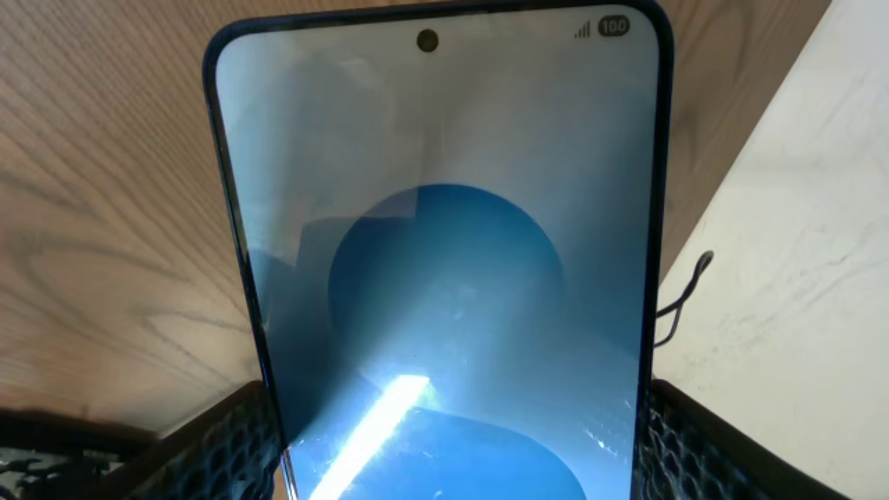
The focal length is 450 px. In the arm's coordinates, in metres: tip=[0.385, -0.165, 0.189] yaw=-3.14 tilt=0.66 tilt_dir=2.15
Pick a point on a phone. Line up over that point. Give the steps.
Phone: at (439, 131)
Where the gripper would land: (443, 410)
Gap right in the image: about 0.011 m
Gap up in the image: about 0.047 m
Image right, in the arm's axes = (cos(yaw), sin(yaw)) = (cos(-3.14), sin(-3.14)) = (-1.000, -0.002)
Image up, in the arm's axes = (-sin(yaw), cos(yaw)) = (0.002, -1.000)
Move = gap right * image right + gap up * image up = 0.011 * (-1.000, -0.002) + 0.047 * (0.002, -1.000) = (-0.011, -0.047) m
New position = tip + move = (0.385, -0.165) + (-0.011, -0.047) = (0.374, -0.212) m
Length of the move = sqrt((-0.011)^2 + (-0.047)^2) = 0.048 m
Already lined up (within 0.02 m)? 0.048 >= 0.02, so no
